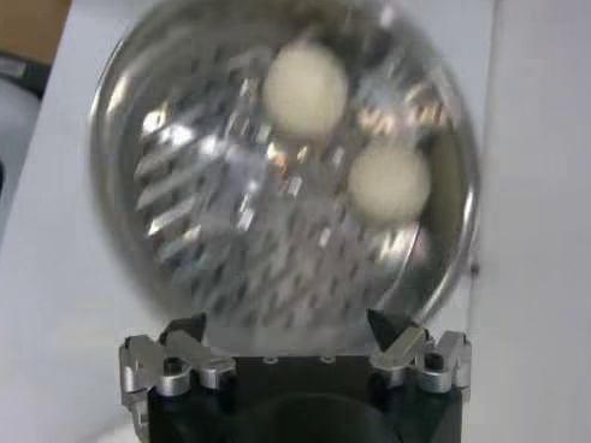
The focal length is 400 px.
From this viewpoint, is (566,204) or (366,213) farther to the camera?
(566,204)

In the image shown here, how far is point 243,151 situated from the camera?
348 millimetres

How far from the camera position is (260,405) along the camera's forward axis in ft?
0.440

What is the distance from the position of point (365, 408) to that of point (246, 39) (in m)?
0.323

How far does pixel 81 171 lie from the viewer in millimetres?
443

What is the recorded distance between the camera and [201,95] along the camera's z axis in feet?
1.122

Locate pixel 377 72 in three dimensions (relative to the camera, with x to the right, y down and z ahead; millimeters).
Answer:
(75, -138, 376)

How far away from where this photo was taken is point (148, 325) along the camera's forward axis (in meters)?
0.437

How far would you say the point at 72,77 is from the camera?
17.90 inches

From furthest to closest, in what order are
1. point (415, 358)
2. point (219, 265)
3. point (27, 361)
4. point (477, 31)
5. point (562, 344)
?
point (477, 31) → point (562, 344) → point (27, 361) → point (219, 265) → point (415, 358)

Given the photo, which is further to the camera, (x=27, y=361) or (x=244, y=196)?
(x=27, y=361)

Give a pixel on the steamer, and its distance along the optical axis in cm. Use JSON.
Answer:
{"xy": [125, 181], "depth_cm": 31.1}

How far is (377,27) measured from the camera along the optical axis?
0.334 meters

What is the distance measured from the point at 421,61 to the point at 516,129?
0.315 metres

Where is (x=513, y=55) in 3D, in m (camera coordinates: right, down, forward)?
(0.325, -0.248, 0.615)

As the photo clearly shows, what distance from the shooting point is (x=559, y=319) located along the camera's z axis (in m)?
0.462

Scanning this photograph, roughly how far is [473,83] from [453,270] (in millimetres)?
428

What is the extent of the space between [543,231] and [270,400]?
48.6 centimetres
